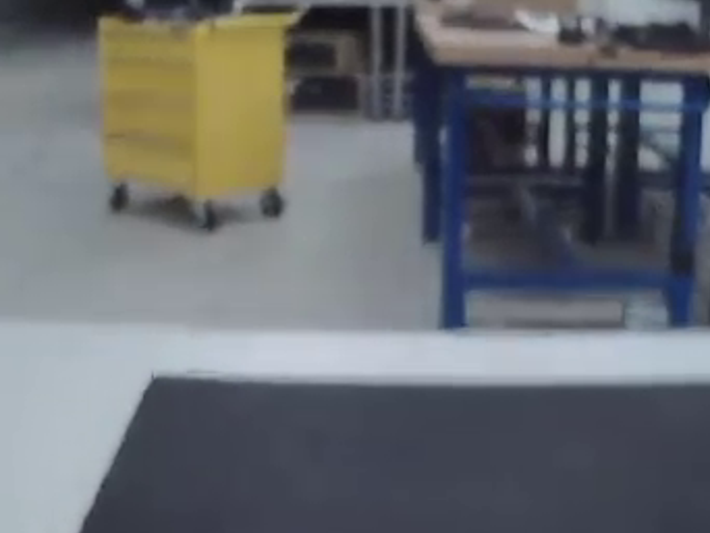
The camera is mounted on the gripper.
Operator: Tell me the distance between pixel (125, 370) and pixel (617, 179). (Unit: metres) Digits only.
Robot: 3.91
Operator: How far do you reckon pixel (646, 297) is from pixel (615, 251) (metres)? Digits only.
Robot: 0.84
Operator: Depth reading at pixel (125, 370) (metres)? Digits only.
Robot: 1.04
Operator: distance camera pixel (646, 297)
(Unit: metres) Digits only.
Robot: 3.48
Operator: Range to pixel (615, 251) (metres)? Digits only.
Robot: 4.31
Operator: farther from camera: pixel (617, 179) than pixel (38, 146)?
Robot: No
